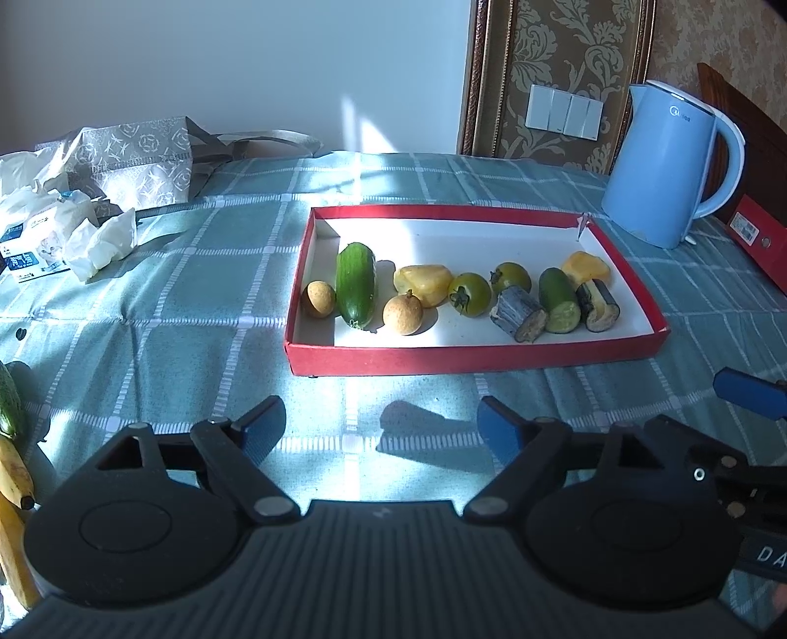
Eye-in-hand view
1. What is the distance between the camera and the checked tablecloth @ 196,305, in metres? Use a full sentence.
The depth of the checked tablecloth @ 196,305 is 0.291 m.
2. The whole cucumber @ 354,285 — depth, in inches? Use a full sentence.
From the lens, the whole cucumber @ 354,285 is about 10.7 in away.
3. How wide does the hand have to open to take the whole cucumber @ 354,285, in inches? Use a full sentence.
The physical width of the whole cucumber @ 354,285 comes out to 1.2 in.
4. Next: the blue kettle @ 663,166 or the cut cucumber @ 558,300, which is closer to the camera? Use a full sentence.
Looking at the blue kettle @ 663,166 and the cut cucumber @ 558,300, the camera sits closer to the cut cucumber.
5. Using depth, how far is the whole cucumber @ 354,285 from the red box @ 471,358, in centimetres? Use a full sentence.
The Euclidean distance from the whole cucumber @ 354,285 to the red box @ 471,358 measures 10.0 cm.
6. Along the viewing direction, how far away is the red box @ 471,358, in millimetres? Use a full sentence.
Along the camera's viewing axis, the red box @ 471,358 is 237 mm out.
